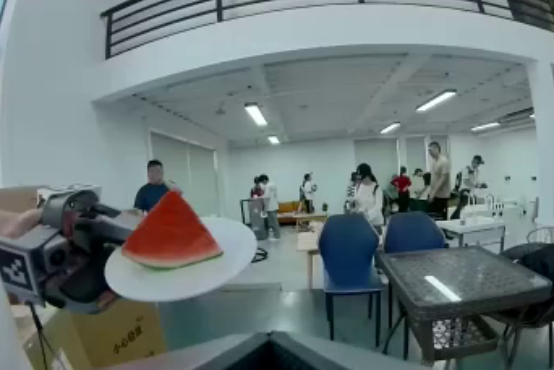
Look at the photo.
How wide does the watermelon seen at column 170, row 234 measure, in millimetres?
64 millimetres.
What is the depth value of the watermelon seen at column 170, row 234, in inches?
8.6 inches.
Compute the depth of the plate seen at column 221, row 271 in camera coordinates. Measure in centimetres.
21.3 centimetres.
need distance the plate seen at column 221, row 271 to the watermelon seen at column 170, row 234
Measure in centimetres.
5.9 centimetres.
